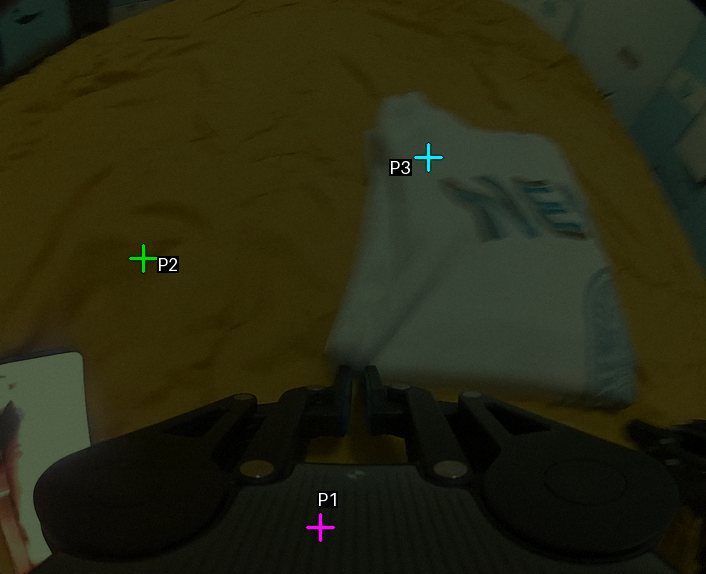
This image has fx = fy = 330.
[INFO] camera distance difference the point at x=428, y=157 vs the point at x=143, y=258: 3.5 inches.
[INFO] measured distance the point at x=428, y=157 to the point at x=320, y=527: 10.9 inches.
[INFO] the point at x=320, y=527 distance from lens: 1.8 inches.
